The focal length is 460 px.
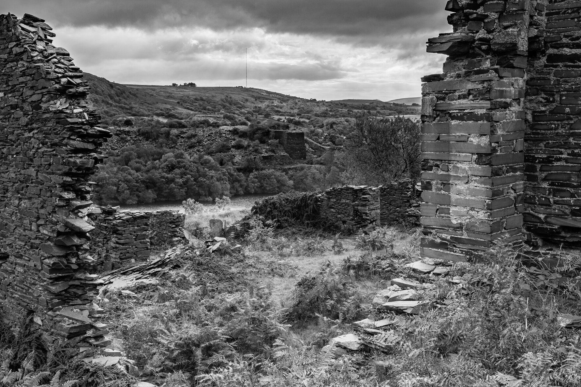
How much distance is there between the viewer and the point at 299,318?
27.2 feet

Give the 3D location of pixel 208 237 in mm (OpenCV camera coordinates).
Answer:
(-3022, 1629, 16947)

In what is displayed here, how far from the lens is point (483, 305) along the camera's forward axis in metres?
3.57

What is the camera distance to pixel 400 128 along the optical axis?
1088 inches

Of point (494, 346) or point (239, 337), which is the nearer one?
point (494, 346)

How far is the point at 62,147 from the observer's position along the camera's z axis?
227 inches

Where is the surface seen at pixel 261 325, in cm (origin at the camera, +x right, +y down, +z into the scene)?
(-46, 212, 738)

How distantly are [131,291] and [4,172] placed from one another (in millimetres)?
4000

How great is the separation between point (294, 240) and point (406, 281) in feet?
36.4

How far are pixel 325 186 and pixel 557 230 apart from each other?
25603 millimetres

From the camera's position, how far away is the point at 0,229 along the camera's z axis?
22.2 ft

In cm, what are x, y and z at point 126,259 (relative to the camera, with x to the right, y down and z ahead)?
(-505, 202, 1413)

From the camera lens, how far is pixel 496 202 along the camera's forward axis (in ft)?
15.7

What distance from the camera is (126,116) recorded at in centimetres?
4027

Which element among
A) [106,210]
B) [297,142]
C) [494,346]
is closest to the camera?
[494,346]

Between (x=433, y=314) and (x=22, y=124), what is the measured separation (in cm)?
572

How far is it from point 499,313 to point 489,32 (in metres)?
2.91

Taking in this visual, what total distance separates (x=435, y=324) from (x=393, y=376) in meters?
0.52

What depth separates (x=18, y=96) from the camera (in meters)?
6.23

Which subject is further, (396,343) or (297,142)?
(297,142)

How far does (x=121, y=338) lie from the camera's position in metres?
7.37

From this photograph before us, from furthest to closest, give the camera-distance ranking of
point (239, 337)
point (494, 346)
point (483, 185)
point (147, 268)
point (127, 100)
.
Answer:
point (127, 100) > point (147, 268) > point (239, 337) > point (483, 185) > point (494, 346)

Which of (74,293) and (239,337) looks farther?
(239,337)
